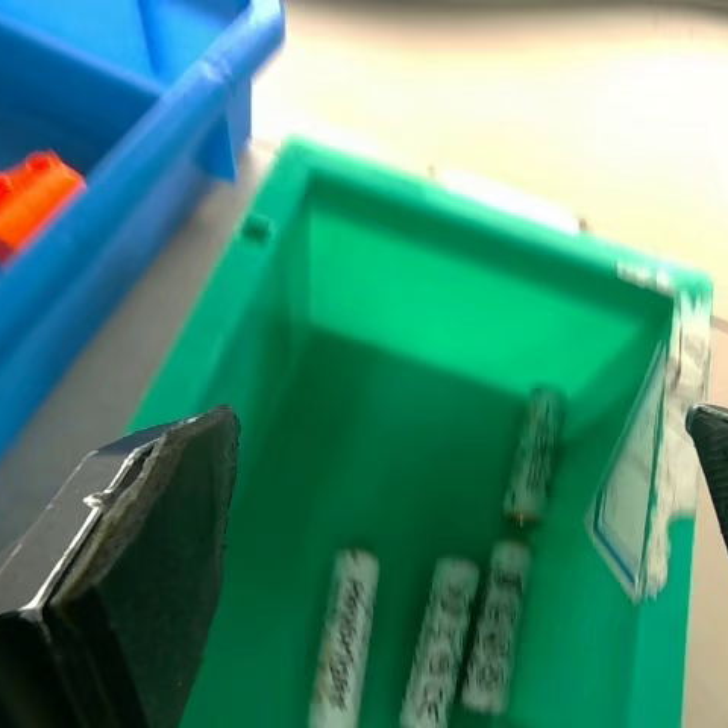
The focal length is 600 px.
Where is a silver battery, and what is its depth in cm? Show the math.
Position in the image: (495, 643)
Edges: (477, 623), (516, 630)
Size in pixels = √((516 - 477)² + (630 - 623)²) = 40 px
Physical size ≈ 1.2 cm
Depth = focal length · physical size / size in pixels = 600 · 1.2 / 40 = 18.0 cm
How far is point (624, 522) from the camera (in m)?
0.145
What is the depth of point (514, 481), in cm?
20.1
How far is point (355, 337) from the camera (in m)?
0.218
